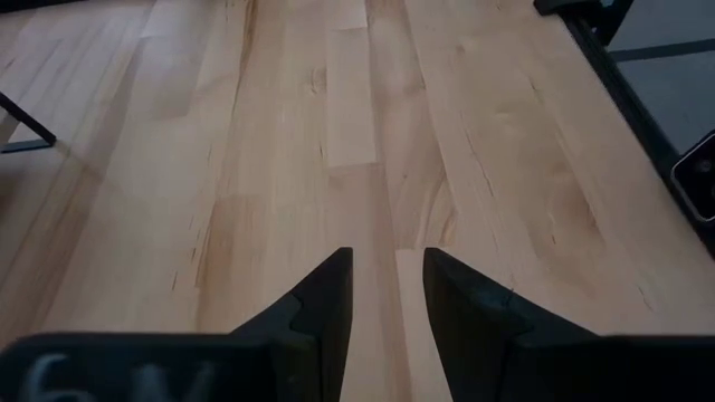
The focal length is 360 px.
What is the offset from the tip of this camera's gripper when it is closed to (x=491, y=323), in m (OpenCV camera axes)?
(0.014, 0.002, -0.044)

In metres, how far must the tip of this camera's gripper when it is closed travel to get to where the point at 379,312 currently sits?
0.134

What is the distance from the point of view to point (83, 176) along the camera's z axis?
328 millimetres

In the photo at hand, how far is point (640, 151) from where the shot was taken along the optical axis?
0.278 meters

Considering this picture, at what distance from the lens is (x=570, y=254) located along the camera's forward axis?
0.789 ft

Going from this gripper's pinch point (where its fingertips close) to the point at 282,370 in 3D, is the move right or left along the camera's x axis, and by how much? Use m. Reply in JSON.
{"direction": "left", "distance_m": 0.018}

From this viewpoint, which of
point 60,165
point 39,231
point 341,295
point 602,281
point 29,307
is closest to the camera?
point 341,295

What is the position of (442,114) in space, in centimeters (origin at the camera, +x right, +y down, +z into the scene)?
(7.3, -8.0, 32.0)

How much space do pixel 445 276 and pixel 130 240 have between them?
0.930 feet

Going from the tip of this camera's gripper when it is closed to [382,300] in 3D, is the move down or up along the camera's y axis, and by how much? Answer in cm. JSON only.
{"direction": "down", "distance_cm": 4.4}

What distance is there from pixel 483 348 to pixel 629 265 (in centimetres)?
22.3

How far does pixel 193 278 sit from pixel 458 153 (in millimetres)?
224

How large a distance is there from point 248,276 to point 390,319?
104 millimetres

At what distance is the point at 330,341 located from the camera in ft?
0.219

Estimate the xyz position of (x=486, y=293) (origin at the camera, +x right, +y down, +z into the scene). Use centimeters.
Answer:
(2.6, 1.9, 7.5)

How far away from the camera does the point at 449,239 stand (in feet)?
0.838

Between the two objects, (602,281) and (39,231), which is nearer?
(602,281)

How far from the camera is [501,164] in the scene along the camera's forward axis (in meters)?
0.284

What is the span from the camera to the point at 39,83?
1.372 feet

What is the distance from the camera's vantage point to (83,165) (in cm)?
33.6

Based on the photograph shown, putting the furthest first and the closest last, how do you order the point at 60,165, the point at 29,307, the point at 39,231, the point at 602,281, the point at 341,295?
the point at 60,165
the point at 39,231
the point at 29,307
the point at 602,281
the point at 341,295

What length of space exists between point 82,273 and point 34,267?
0.045 m

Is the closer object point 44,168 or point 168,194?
point 168,194

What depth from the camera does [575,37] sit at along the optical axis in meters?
0.358

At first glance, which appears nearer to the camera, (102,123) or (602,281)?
(602,281)

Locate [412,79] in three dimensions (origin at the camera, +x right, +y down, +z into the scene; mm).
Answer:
(51, -120, 348)

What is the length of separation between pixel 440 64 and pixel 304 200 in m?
0.196
